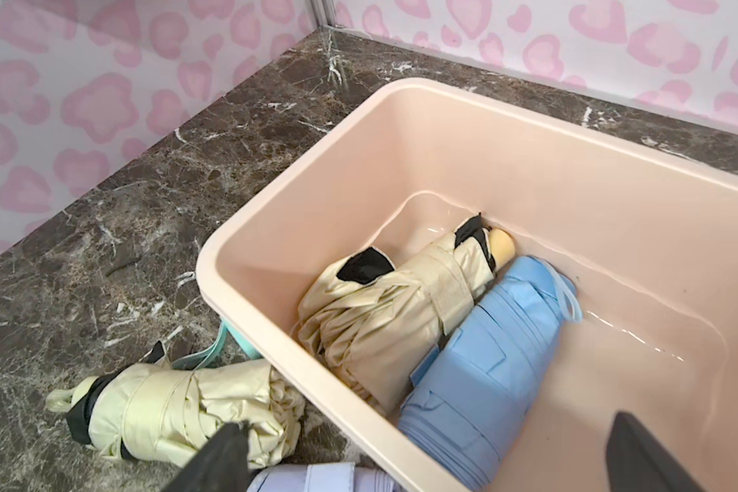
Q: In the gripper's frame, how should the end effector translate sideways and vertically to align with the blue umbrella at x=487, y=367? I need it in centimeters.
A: right by 4.9 cm, down by 13.3 cm
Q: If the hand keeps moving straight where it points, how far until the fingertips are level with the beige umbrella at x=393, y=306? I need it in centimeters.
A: 17.2 cm
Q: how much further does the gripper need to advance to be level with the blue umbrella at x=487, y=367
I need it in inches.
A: 5.9 in
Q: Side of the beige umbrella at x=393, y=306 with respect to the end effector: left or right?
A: left
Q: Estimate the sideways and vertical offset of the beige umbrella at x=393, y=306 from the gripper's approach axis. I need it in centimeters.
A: left by 1.3 cm, down by 10.5 cm
